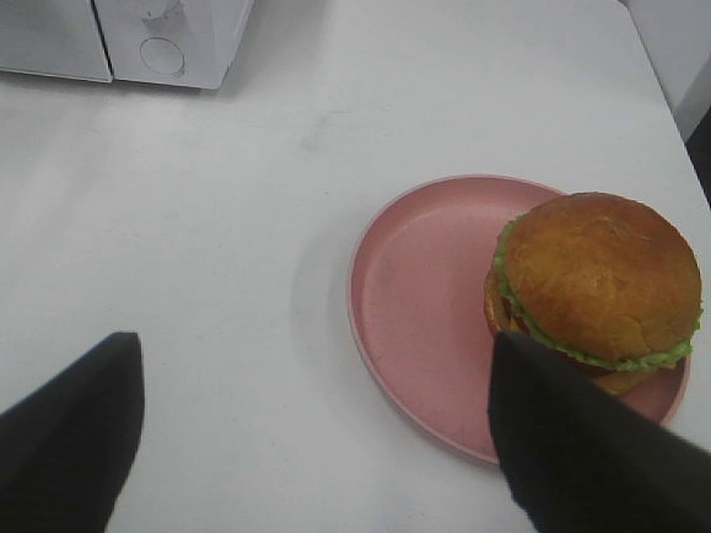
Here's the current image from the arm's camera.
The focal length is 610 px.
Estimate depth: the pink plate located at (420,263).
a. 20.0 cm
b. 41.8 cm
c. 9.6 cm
b
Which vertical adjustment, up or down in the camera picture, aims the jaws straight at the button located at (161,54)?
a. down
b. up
b
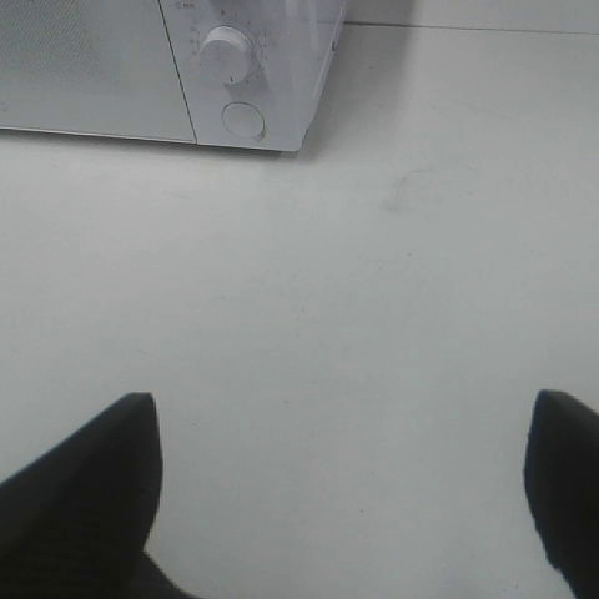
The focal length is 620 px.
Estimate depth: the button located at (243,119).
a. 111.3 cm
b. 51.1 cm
b
